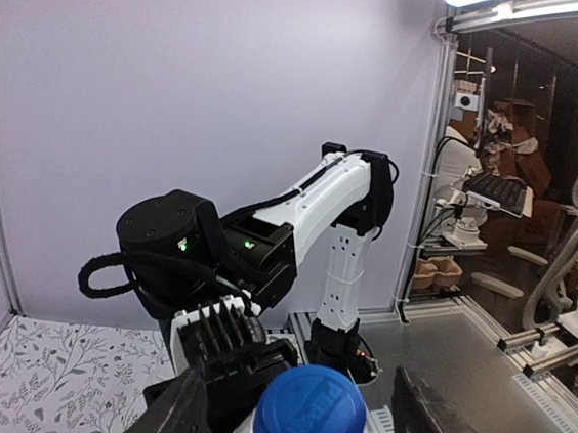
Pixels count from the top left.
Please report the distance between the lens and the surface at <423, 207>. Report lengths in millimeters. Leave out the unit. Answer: 795
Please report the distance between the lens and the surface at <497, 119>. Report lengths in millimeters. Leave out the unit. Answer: 3445
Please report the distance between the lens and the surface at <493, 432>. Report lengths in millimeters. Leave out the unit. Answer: 491
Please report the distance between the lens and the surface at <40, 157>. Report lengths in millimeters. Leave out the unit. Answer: 621
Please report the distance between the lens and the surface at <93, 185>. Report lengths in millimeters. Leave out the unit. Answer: 664
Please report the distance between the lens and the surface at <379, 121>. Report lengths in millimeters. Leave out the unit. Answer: 721
